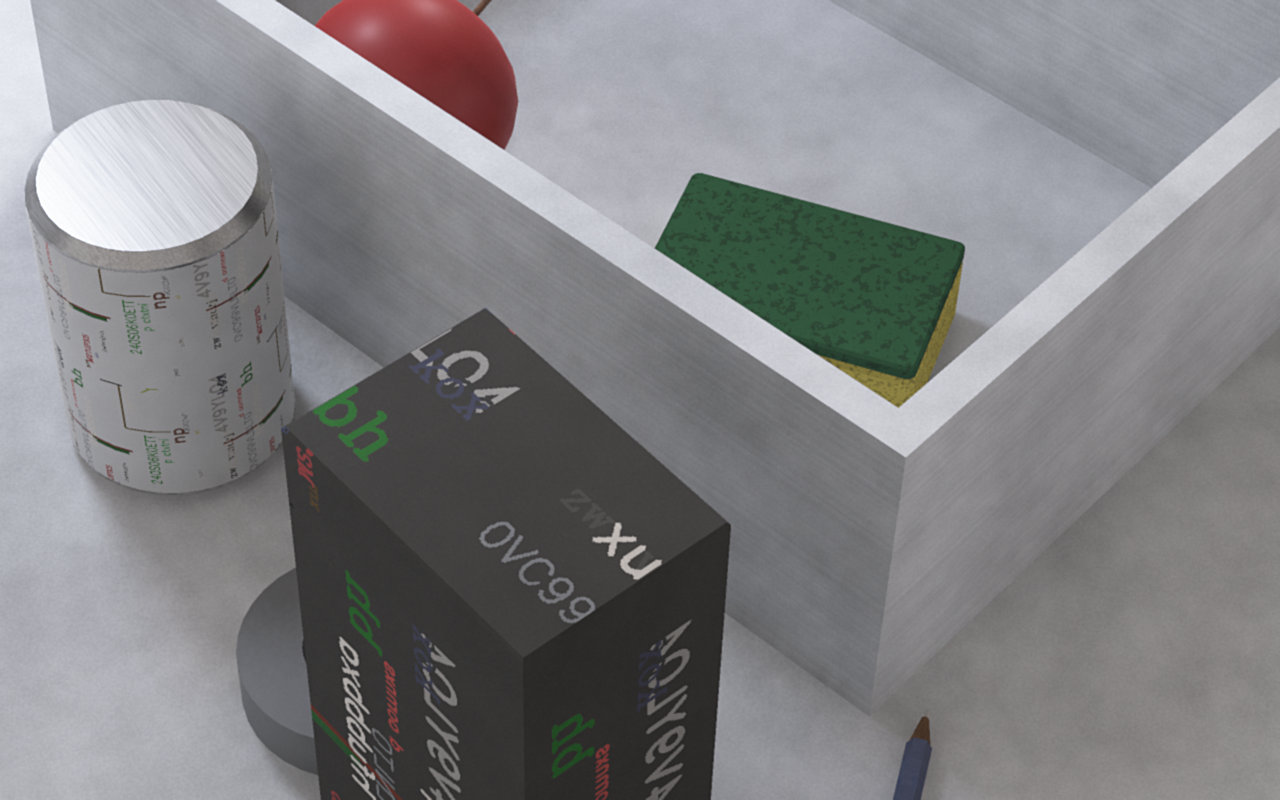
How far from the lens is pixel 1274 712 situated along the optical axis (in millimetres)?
864

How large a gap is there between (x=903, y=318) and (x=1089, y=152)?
144mm

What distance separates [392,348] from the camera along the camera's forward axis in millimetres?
939

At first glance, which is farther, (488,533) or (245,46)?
(245,46)

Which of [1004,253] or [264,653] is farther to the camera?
[1004,253]

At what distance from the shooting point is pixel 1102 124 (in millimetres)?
1013

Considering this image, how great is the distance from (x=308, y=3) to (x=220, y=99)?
15.5 cm

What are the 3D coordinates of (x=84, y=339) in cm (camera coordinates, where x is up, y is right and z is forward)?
(1.8, -16.9, 86.0)

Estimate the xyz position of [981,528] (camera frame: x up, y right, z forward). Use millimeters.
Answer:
(-38, 102, 847)

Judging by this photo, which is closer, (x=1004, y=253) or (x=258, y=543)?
(x=258, y=543)

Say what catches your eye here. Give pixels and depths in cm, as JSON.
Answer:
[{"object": "can", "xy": [163, 294], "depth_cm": 83.9}]

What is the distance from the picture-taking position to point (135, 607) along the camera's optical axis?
2.889 ft

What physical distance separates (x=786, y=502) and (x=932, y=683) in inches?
3.38

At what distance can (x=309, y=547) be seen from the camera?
718 mm

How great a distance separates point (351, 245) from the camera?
3.015 feet

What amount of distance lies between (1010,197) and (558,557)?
39.0 centimetres

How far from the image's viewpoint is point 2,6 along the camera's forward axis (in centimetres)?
107.0

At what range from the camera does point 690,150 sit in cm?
102.1
